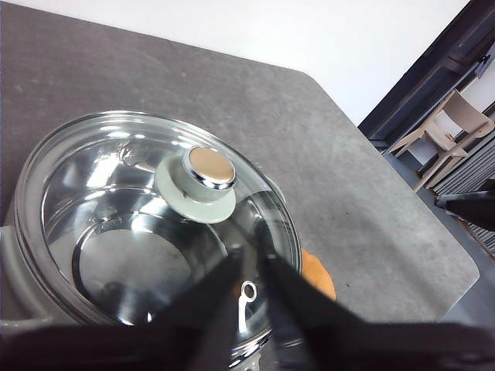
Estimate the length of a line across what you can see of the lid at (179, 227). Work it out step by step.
Physical size: about 23.0 cm
Edge pixels: (15, 201), (298, 246)
Size in pixels = sqrt((298 - 15)^2 + (246 - 201)^2) = 287 px
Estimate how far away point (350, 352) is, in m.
0.052
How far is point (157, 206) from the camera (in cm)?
37.7
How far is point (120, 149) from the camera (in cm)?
33.8
